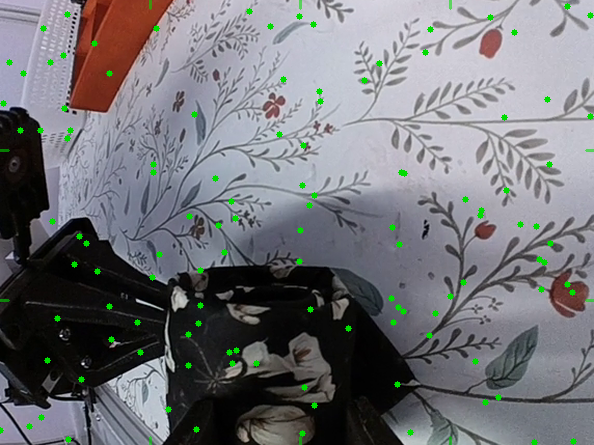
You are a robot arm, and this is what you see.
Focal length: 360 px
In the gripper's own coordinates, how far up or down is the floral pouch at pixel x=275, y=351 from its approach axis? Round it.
Target offset 0.03 meters up.

